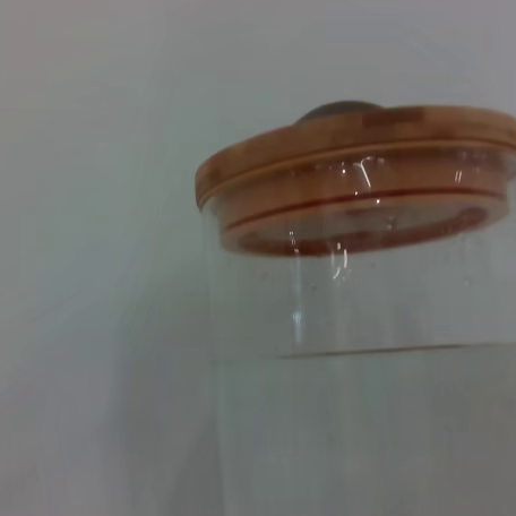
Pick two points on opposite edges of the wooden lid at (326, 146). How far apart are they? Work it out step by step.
Actual size ≈ 12.8 cm
Opposite edges: (201, 165), (514, 118)
Size in pixels = √((514 − 201)² + (165 − 118)²) = 317 px
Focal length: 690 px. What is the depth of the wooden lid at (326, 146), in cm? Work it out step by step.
Depth = focal length × actual size ÷ size in pixels = 690 × 12.8 ÷ 317 = 27.9 cm
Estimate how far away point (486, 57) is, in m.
0.485
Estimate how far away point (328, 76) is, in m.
0.465
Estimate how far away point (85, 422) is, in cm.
40.1
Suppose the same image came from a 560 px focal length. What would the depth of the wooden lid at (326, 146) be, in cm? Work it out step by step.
Depth = focal length × actual size ÷ size in pixels = 560 × 12.8 ÷ 317 = 22.6 cm
